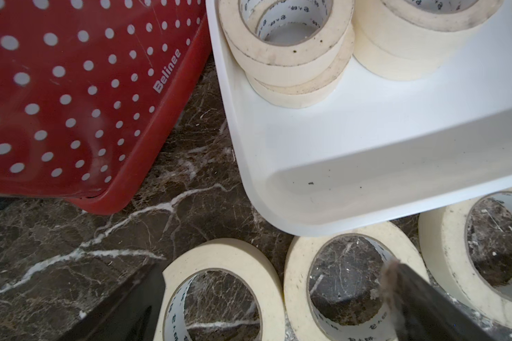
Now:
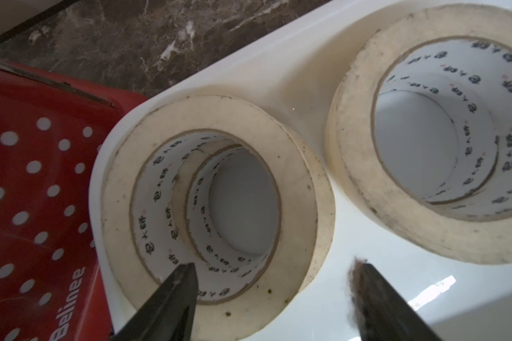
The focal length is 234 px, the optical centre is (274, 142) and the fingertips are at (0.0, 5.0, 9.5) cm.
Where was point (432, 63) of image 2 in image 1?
out of view
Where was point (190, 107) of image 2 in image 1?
out of view
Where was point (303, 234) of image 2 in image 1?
[344, 14]
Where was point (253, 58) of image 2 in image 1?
out of view
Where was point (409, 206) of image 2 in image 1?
[403, 3]
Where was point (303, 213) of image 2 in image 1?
[345, 4]
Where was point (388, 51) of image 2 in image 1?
out of view
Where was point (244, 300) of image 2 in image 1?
[305, 44]
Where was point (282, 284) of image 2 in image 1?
[329, 38]
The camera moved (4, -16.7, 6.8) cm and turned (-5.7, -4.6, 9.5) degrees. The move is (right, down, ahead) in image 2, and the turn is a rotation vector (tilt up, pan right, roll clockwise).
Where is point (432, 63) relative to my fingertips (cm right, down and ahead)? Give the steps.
Match in image 1: out of view, so can't triangulate
Estimated depth ~ 13.1 cm
Right of the camera ~ 8.9 cm
Down from the camera ~ -4.1 cm
From the fingertips = (right, down, depth) - fingertips = (8.9, -4.1, 13.1) - (0.0, 5.0, 9.5) = (8.9, -9.1, 3.6) cm
Between the fingers? no
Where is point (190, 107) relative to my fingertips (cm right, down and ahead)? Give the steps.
Match in image 1: out of view, so can't triangulate
Estimated depth ~ 12.1 cm
Right of the camera = (x - centre x) * depth / focal length = (190 - 274) * 12.1 / 234 = -4.3 cm
Down from the camera = (y - centre y) * depth / focal length = (107 - 142) * 12.1 / 234 = -1.8 cm
From the fingertips = (right, down, depth) - fingertips = (-4.3, -1.8, 12.1) - (0.0, 5.0, 9.5) = (-4.3, -6.8, 2.6) cm
Between the fingers? no
